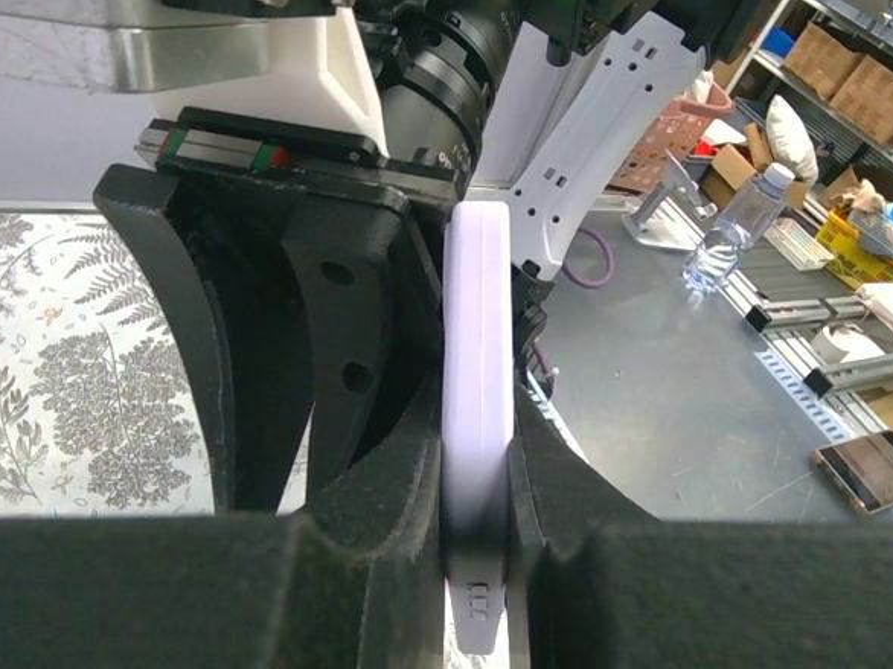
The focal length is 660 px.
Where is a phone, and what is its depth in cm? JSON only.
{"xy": [873, 467], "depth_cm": 70.6}
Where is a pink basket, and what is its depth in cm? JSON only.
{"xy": [672, 136], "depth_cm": 94.6}
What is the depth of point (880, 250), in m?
3.07
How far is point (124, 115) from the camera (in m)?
0.61
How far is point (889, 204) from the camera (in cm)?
316.7
